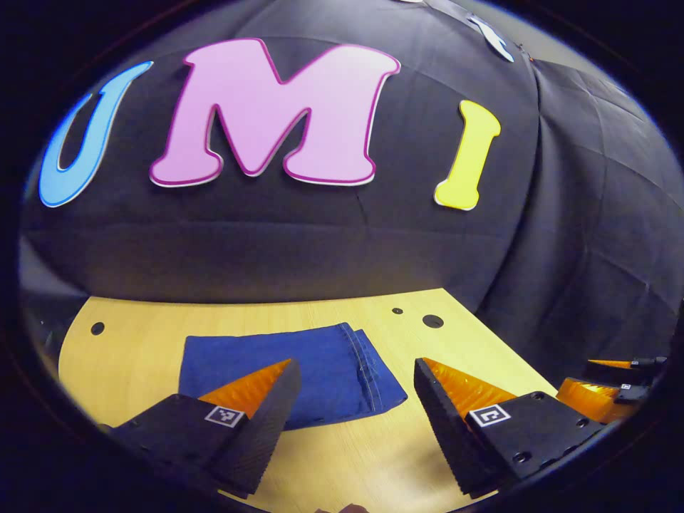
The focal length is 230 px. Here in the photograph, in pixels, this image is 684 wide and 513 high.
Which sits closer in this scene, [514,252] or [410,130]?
[410,130]

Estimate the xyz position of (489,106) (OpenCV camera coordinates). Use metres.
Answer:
(0.328, -0.399, 0.330)

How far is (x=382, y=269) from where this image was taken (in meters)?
0.537

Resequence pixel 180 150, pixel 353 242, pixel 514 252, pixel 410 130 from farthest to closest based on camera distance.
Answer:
pixel 514 252, pixel 353 242, pixel 410 130, pixel 180 150

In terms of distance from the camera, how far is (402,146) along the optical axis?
0.351m

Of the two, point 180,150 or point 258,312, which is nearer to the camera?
point 180,150

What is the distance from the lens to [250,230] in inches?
15.73

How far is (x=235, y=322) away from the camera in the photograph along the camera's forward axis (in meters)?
0.466

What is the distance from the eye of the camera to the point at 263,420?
0.068 m

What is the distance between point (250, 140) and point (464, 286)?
0.711 meters

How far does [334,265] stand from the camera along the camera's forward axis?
1.648 feet

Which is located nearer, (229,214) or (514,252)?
(229,214)

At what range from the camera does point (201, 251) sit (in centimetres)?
40.4

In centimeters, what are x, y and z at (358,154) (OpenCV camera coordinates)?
(2.5, -19.0, 34.1)

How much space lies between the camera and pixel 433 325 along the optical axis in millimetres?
521

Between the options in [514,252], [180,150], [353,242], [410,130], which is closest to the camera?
[180,150]

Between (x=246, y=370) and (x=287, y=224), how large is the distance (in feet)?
1.031

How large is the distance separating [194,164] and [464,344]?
68.7 centimetres

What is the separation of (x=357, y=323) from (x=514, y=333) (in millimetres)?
658

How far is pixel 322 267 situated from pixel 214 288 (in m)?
0.260

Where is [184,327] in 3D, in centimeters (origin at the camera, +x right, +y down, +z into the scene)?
(-36.5, 18.0, 41.0)

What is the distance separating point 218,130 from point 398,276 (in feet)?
1.732

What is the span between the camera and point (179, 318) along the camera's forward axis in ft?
1.425
